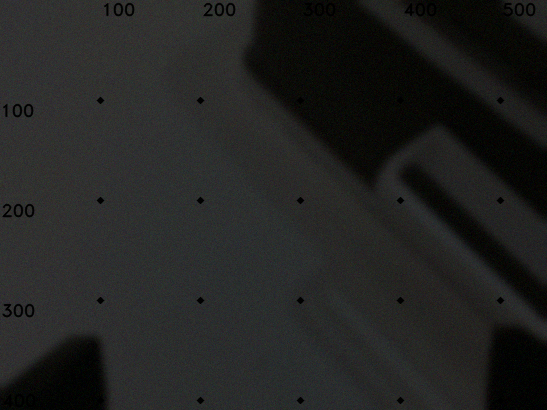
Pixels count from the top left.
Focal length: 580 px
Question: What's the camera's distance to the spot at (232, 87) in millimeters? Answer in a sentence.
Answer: It's about 292mm away.

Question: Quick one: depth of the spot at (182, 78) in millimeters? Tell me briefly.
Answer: About 291mm.

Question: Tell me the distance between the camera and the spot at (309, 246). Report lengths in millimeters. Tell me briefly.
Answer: Roughly 257mm from the viewpoint.

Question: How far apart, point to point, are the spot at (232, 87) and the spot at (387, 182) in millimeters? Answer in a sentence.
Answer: I get 123mm.

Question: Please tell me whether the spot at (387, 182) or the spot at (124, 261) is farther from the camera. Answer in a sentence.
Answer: It would be the spot at (124, 261).

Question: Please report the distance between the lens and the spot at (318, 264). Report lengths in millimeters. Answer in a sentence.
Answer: I'd say 253mm.

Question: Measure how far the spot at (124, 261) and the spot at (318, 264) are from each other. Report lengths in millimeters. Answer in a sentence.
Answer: It's about 83mm.

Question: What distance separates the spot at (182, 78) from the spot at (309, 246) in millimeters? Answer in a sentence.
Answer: They're about 108mm apart.

